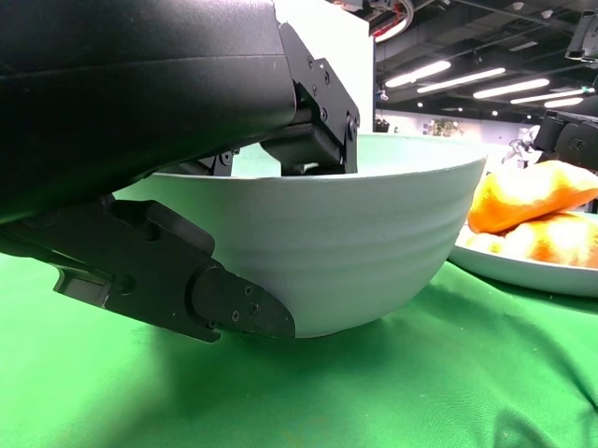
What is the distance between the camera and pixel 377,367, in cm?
16.2 cm
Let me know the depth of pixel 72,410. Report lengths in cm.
13.5 cm
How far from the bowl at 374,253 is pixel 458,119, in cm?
604.4 cm
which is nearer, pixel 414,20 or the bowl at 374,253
The bowl at 374,253
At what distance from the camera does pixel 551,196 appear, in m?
0.290 m
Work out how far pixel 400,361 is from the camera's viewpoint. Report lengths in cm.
16.5 cm
